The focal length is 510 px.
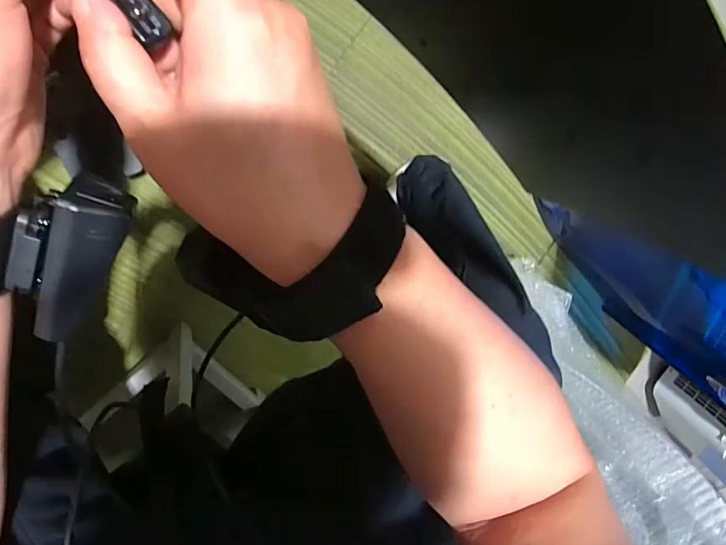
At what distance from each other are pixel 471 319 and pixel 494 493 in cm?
9.3

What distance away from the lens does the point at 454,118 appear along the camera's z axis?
0.78 metres

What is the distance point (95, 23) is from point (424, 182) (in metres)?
0.35

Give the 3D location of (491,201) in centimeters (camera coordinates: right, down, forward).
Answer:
(21.9, -11.6, 83.4)

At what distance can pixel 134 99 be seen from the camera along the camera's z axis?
0.468ft

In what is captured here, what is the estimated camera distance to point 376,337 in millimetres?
186

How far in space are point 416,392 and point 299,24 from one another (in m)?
0.14

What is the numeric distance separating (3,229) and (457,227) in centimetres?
32.6

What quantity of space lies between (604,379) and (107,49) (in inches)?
26.70

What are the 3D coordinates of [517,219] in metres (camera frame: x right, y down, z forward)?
(0.276, -0.092, 0.868)

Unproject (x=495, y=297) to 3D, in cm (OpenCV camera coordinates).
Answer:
(9.1, 1.6, 34.1)

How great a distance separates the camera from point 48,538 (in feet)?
0.86

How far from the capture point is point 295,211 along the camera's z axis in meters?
0.16

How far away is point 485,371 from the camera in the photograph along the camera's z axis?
0.686 feet

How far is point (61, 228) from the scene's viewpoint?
6.23 inches

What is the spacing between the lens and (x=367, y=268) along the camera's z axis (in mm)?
171

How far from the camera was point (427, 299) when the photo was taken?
0.628 feet
